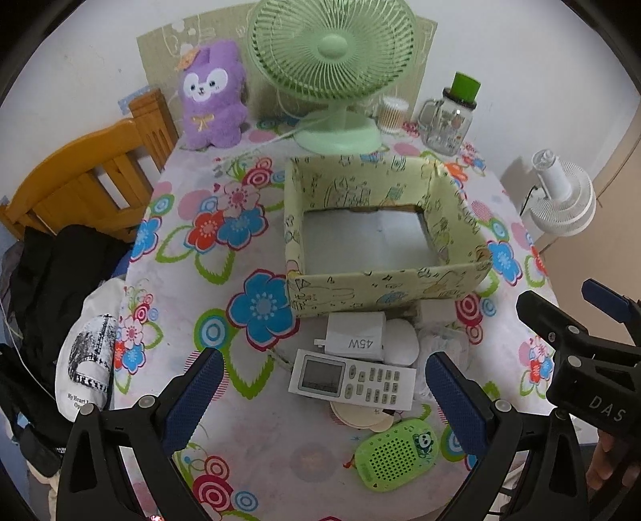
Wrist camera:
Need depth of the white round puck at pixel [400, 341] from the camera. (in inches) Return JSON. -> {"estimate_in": 9.8}
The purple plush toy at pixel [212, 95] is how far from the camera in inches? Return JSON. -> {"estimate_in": 12.2}
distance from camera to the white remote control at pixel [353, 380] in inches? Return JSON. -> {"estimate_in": 8.6}
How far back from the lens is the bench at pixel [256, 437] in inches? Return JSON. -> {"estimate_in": 8.4}
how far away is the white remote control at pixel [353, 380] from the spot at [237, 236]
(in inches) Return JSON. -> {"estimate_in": 9.1}
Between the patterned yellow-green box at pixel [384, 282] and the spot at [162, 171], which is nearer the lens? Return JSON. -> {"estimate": "patterned yellow-green box at pixel [384, 282]"}
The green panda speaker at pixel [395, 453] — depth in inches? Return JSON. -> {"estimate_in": 8.0}
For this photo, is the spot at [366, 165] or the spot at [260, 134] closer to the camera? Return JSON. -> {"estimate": "spot at [366, 165]"}
